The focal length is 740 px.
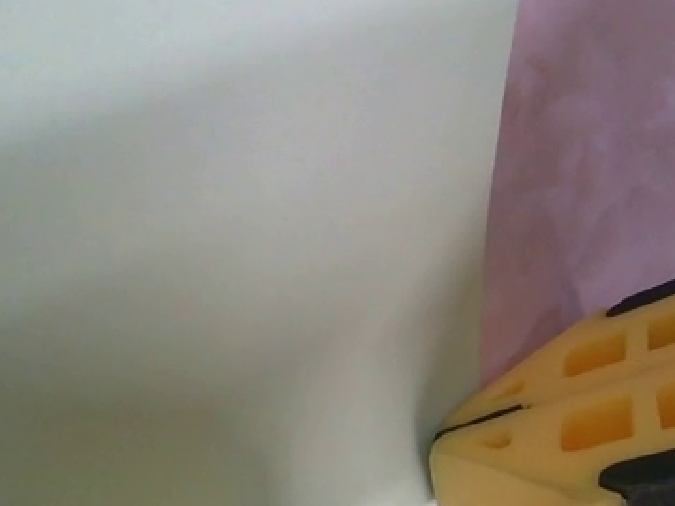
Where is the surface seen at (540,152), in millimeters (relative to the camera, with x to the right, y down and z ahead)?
(36, -17, 132)

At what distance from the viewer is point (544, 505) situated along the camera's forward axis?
3.48 inches

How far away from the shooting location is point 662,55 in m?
0.151

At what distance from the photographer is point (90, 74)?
9.0cm

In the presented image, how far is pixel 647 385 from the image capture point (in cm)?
9.7

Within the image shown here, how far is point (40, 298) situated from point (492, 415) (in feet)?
0.222

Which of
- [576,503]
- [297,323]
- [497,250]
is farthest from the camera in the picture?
[497,250]

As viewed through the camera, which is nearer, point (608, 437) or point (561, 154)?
point (608, 437)

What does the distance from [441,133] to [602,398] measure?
4.8 cm

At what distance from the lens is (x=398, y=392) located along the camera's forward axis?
115mm

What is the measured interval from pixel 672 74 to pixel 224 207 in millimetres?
103

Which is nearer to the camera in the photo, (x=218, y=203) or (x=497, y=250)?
(x=218, y=203)

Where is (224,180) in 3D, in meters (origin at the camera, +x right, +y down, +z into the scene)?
(-0.015, -0.009, 0.099)

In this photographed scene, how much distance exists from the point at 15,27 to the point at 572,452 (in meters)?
0.084

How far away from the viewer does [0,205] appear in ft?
0.275

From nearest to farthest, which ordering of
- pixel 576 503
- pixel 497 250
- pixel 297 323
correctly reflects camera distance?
pixel 576 503, pixel 297 323, pixel 497 250

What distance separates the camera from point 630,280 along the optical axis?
0.480ft

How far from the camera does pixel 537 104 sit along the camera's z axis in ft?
0.430

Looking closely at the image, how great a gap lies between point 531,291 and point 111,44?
8.0cm

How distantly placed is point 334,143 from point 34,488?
0.199 ft

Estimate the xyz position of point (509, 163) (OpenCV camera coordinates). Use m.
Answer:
(0.029, -0.015, 0.127)

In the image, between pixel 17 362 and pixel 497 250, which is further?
pixel 497 250

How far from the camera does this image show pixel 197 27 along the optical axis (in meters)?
0.097
